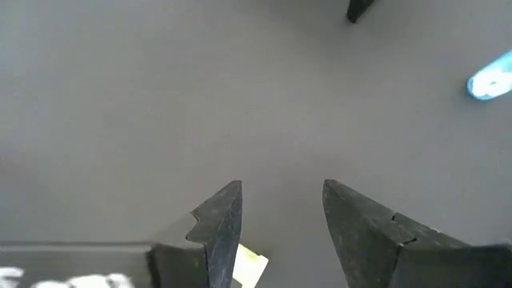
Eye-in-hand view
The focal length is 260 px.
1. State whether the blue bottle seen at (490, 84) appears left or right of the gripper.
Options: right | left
right
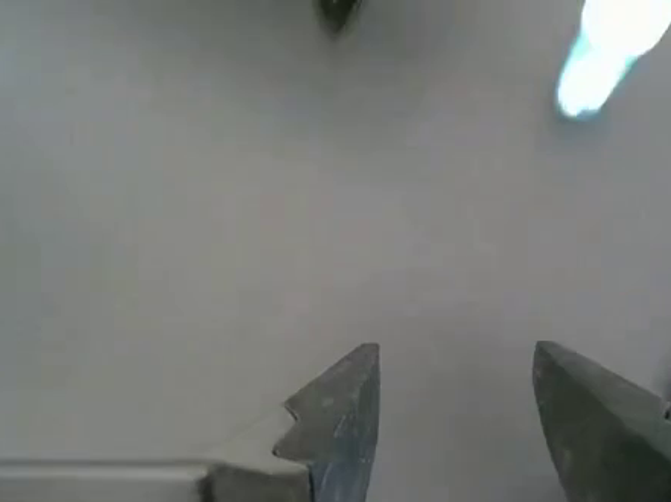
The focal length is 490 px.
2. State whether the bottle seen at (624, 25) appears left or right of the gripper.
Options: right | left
right
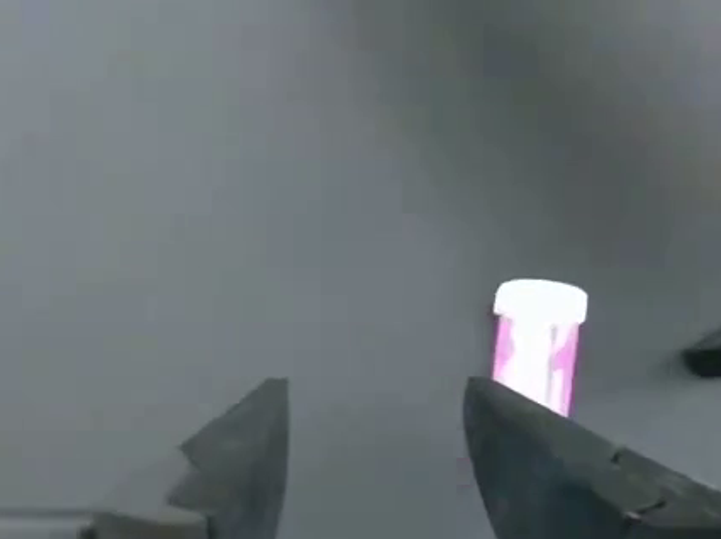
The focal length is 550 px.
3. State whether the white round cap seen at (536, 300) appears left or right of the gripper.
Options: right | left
right
